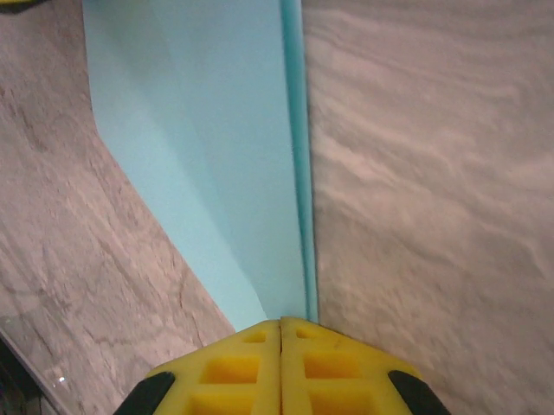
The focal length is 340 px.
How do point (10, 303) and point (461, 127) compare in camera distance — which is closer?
point (461, 127)

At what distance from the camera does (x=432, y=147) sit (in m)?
0.067

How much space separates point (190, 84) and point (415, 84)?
0.062m

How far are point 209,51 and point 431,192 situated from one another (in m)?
0.067

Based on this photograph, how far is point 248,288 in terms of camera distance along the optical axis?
0.101 metres

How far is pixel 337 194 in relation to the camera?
0.082 metres

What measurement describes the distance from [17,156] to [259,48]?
18.6 cm

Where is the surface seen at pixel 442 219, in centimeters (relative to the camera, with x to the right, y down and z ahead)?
(3.4, 0.2, 6.9)

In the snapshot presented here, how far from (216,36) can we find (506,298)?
90 mm

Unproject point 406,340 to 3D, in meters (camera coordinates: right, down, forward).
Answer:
(0.030, 0.031, 0.078)

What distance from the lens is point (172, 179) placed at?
0.368ft

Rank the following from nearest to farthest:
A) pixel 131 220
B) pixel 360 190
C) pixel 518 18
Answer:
pixel 518 18
pixel 360 190
pixel 131 220

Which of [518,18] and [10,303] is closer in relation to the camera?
[518,18]

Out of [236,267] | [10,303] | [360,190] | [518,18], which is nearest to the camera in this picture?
[518,18]

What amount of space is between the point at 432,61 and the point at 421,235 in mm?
35

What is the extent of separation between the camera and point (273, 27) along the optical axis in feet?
0.261

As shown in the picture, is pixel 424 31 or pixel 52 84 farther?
pixel 52 84

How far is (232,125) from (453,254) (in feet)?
0.202

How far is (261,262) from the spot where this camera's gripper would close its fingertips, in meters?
0.021

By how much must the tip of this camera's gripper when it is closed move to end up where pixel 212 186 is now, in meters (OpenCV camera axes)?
(-0.021, -0.042, 0.007)

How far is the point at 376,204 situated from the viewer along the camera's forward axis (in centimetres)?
7.6

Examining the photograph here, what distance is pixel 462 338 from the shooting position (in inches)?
2.77

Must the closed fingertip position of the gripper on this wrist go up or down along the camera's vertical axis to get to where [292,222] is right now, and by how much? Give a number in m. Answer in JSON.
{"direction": "up", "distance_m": 0.032}

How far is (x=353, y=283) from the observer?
83 mm

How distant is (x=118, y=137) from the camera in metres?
0.130

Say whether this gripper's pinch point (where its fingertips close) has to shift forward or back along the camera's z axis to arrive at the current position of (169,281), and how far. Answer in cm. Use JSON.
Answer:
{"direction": "forward", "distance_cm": 3.5}

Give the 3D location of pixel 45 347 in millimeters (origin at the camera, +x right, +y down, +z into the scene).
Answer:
(-157, 94, 226)
